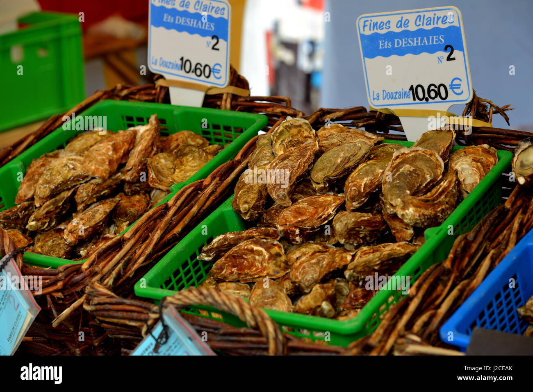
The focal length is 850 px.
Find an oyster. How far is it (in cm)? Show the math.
Location: (234, 241)
Endpoints: (197, 257), (274, 229)
Size in pixels = sqrt((274 - 197)**2 + (257 - 229)**2) = 82 px
True size ~ 10.0 cm
Depth = focal length * true size / size in pixels = 850 * 10.0 / 82 = 103.7 cm
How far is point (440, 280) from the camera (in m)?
0.900
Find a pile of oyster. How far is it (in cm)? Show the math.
Location: (337, 215)
Endpoints: (202, 283), (490, 147)
Size in pixels = sqrt((490 - 202)**2 + (283 - 147)**2) = 318 px
True size ~ 38.2 cm
Depth = focal length * true size / size in pixels = 850 * 38.2 / 318 = 102.1 cm
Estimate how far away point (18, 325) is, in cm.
96.5
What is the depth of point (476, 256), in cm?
92.5
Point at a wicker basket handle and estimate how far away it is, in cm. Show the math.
Location: (235, 309)
Endpoints: (181, 290), (284, 337)
Size in pixels = sqrt((284 - 181)**2 + (337 - 290)**2) = 113 px
True size ~ 11.3 cm
Depth = focal length * true size / size in pixels = 850 * 11.3 / 113 = 85.0 cm
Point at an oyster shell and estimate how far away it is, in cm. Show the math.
Location: (251, 261)
Endpoints: (211, 270), (284, 255)
Size in pixels = sqrt((284 - 211)**2 + (270 - 255)**2) = 75 px
True size ~ 8.9 cm
Depth = focal length * true size / size in pixels = 850 * 8.9 / 75 = 100.9 cm
